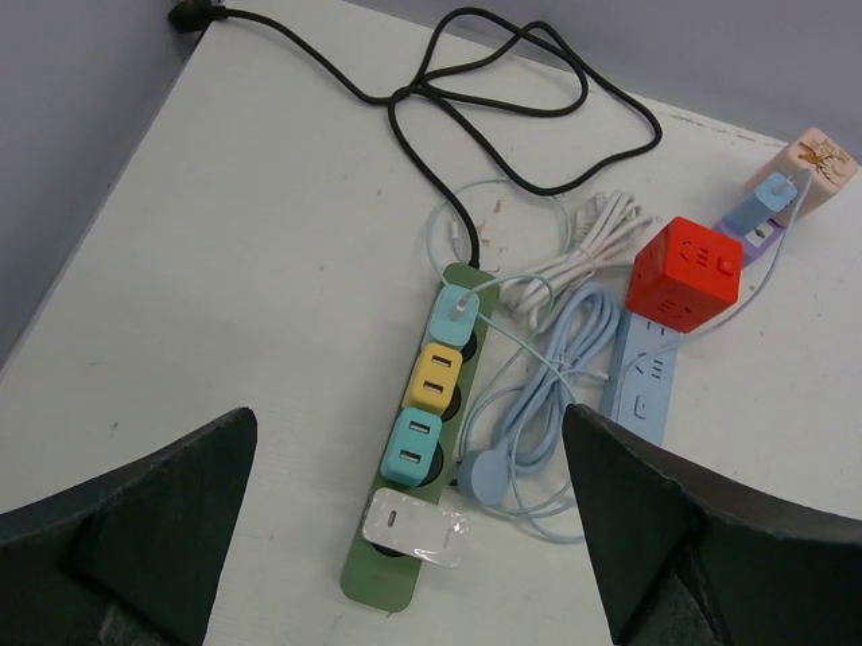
- If you wanted to hide one of these under the other, which would go underneath, the yellow plug at column 438, row 376 or the red cube adapter at column 684, row 275?
[A] the yellow plug
[B] the red cube adapter
- A
- Is the list [the peach adapter at column 822, row 162, the green power strip at column 375, row 579] already sorted by image x from largest to smallest, with x growing rightward?
[A] no
[B] yes
- B
- After turning this image a quarter turn clockwise, is the red cube adapter at column 684, row 275 above or below the white adapter at column 419, row 529?
[A] below
[B] above
- A
- If a finger tracing straight across the picture must touch the white adapter at column 419, row 529 before the peach adapter at column 822, row 162, does it start from the left or right?
[A] right
[B] left
- B
- Treating the image as a 2D array with row 0 at the bottom, is the red cube adapter at column 684, row 275 in a lower-numbered row than the white adapter at column 419, row 529?
[A] yes
[B] no
- B
- Putting the green power strip at column 375, row 579 and the red cube adapter at column 684, row 275 in a lunchbox without changing their sideways order in the image, on which side does the green power strip at column 375, row 579 end up: left or right?
[A] right
[B] left
- B
